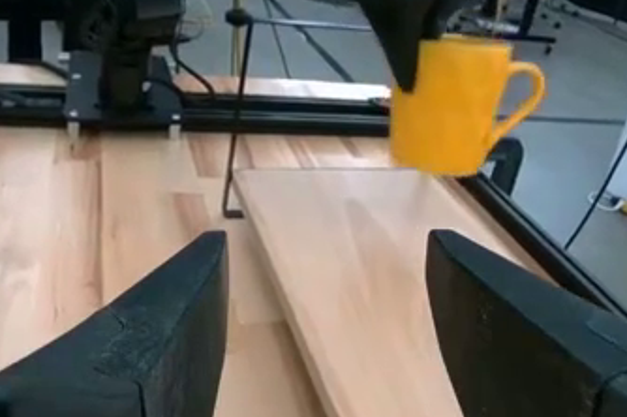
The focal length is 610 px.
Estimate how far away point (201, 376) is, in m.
0.08
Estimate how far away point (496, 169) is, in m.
0.71
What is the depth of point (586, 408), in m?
0.06
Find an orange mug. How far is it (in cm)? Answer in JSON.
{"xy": [445, 134], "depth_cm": 45.4}
